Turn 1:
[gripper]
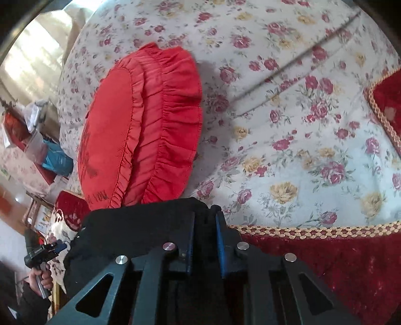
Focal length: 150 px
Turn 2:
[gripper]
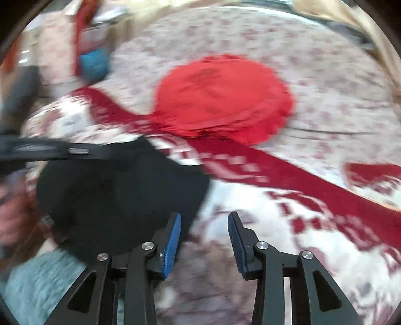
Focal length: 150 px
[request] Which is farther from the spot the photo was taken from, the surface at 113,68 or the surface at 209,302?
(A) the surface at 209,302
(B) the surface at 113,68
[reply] B
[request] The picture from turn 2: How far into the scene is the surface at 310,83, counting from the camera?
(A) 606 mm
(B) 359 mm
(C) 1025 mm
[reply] B
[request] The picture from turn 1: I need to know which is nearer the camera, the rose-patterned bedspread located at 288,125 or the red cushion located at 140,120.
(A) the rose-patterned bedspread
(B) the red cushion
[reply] B
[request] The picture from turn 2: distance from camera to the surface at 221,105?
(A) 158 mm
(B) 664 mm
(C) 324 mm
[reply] C
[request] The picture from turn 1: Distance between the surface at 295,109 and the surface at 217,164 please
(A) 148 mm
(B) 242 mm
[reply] A
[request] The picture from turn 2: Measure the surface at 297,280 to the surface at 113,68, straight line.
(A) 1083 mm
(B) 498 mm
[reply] A
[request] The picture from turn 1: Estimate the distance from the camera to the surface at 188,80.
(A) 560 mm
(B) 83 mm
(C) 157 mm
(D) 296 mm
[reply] C
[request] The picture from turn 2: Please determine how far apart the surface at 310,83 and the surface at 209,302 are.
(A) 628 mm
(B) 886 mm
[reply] A
